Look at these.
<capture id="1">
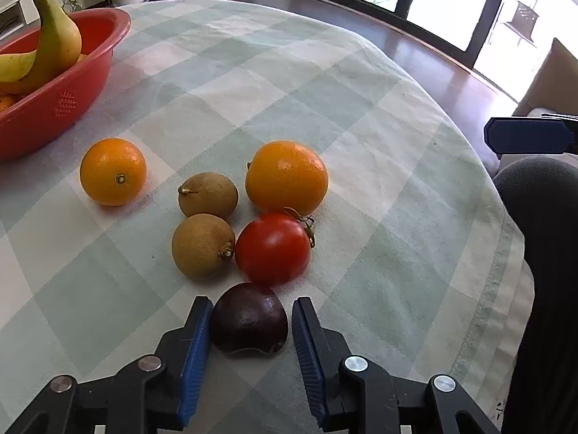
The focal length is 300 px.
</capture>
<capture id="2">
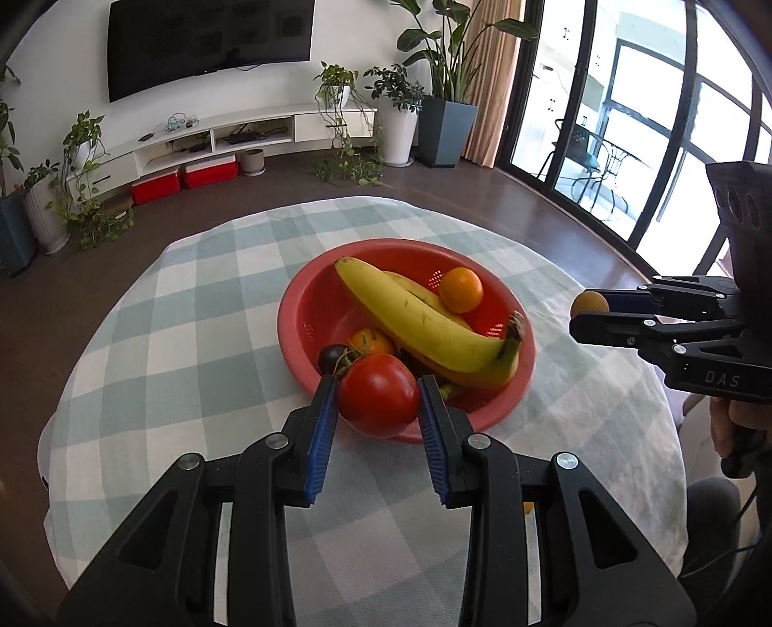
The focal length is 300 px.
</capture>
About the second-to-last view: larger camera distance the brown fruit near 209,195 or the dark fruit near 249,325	the brown fruit
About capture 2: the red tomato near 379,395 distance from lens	0.106 meters
